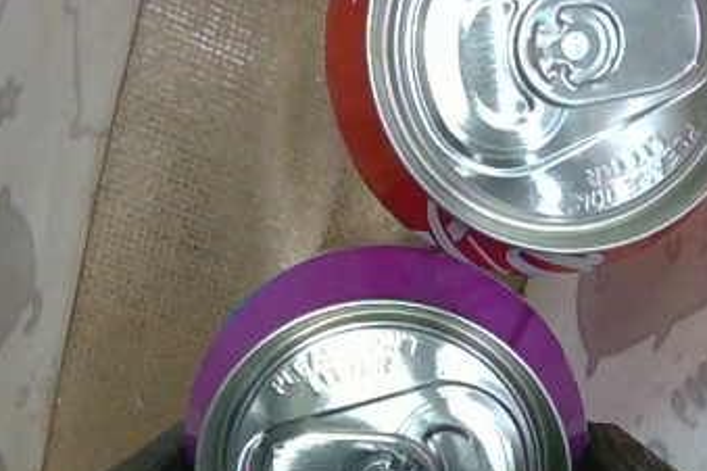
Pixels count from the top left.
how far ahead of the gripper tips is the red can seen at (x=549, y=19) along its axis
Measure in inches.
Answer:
0.6
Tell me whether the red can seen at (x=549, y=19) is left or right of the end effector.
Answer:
right
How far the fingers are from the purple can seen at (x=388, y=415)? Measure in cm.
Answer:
3.7
